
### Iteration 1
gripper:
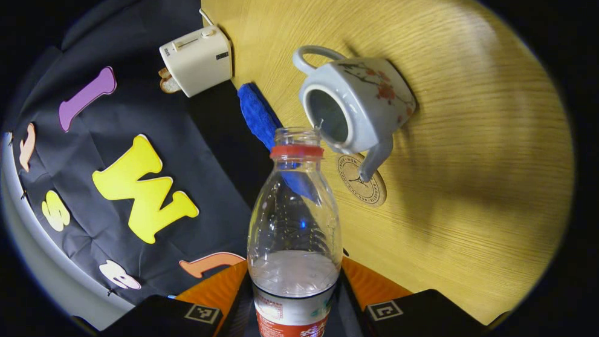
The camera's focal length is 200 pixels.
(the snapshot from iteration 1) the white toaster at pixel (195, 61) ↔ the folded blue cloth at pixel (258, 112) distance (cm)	19.4

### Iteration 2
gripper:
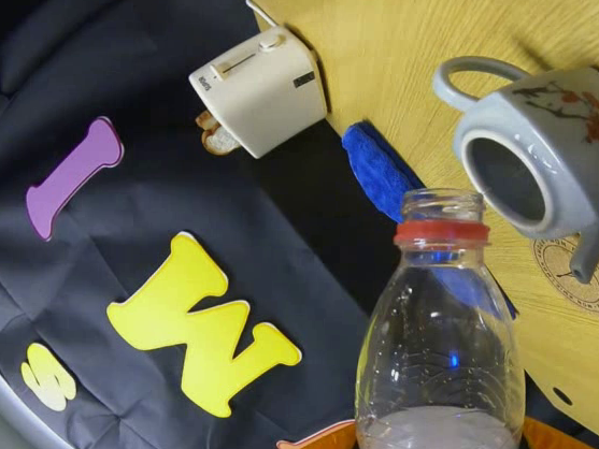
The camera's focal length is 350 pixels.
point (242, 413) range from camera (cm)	59.8
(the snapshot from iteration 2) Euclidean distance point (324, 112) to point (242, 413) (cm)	63.2
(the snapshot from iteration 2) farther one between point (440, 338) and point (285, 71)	point (285, 71)
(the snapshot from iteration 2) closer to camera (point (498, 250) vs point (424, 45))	point (424, 45)
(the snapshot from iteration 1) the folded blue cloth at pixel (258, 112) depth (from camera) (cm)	40.7
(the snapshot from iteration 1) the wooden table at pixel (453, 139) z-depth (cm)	10.5
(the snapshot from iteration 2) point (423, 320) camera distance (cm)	8.2
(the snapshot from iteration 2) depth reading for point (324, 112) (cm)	50.9
